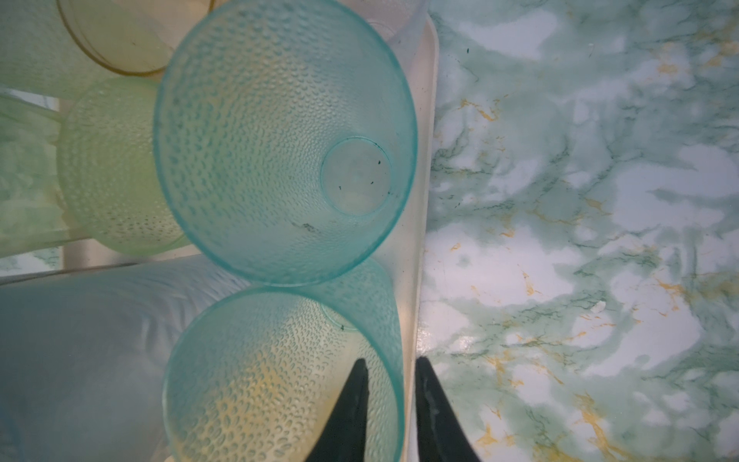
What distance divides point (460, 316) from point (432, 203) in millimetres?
82

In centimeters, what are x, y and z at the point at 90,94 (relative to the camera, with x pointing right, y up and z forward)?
(-13.0, 5.2, 11.2)

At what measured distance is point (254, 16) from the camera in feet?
0.23

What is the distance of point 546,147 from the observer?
0.18 metres

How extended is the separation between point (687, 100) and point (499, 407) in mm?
243

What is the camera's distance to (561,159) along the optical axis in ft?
0.60

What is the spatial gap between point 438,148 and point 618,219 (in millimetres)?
135

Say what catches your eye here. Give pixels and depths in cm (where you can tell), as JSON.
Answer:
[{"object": "teal tumbler", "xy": [260, 380]}, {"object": "tray", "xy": [423, 119], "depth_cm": 17.9}]

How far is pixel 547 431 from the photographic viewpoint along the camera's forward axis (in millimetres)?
198

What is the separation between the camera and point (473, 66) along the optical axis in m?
0.18

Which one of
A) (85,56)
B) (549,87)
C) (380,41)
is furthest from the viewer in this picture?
(549,87)

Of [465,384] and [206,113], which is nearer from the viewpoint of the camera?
[206,113]

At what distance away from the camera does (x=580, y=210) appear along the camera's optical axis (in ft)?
0.60

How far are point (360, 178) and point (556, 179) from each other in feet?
0.45

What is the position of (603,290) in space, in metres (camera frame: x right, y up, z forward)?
(0.154, -0.045, 0.188)

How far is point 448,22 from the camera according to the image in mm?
179

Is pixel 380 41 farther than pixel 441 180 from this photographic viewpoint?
No

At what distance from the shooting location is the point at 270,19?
7.3cm
